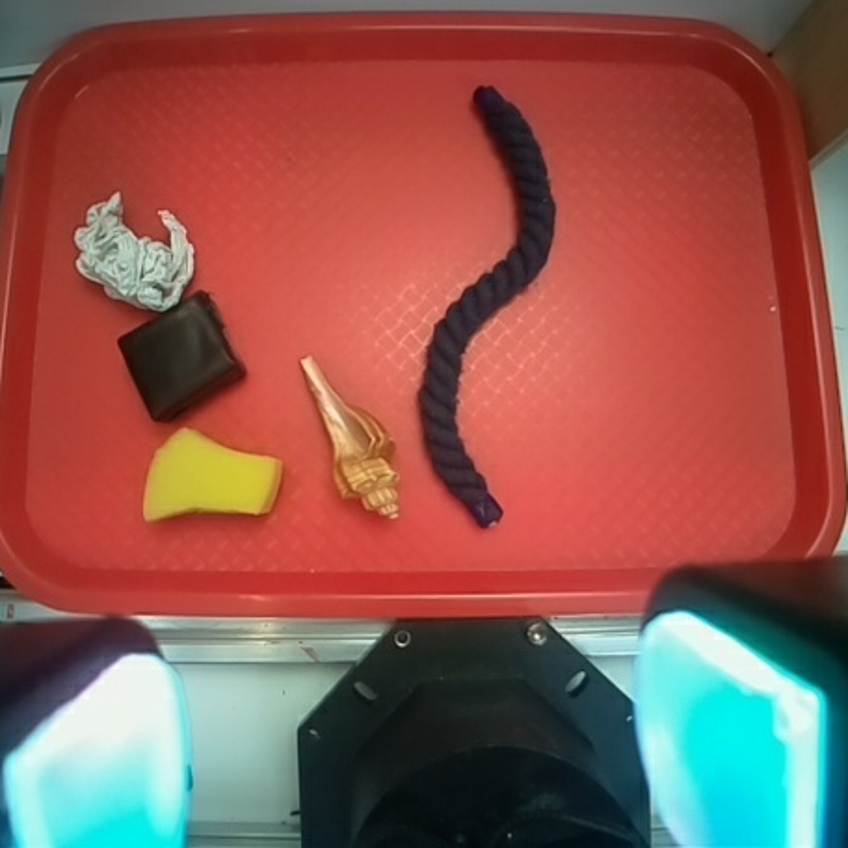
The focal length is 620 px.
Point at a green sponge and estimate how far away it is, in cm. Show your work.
Location: (209, 478)
Edge pixels: (147, 475), (281, 475)
Span in pixels = 281 - 147 = 134 px
Physical span ≈ 5.8 cm
Distance = focal length · physical span / span in pixels = 620 · 5.8 / 134 = 26.8 cm
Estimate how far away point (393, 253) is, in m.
0.301
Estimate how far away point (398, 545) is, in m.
0.282
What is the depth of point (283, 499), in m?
0.286
